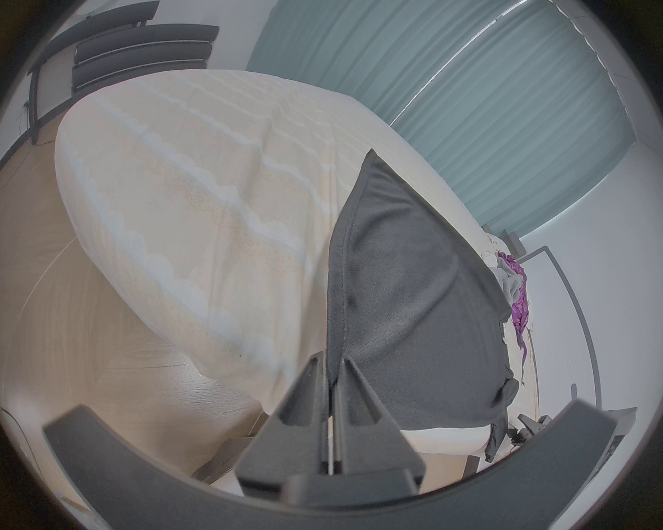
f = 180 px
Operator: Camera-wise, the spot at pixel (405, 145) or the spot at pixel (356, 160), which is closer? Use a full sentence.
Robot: Of the two, the spot at pixel (405, 145) and the spot at pixel (356, 160), the one nearest the camera is the spot at pixel (356, 160).
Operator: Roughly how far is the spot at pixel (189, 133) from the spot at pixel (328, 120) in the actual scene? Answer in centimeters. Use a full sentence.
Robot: Measured point to point, the spot at pixel (189, 133) and the spot at pixel (328, 120) are 32.6 centimeters apart.
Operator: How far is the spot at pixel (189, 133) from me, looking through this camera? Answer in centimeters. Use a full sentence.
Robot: Looking through the camera, the spot at pixel (189, 133) is about 13.1 centimeters away.
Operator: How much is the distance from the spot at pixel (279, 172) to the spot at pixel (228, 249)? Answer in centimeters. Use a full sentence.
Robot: distance from the spot at pixel (279, 172) to the spot at pixel (228, 249) is roughly 10.8 centimeters
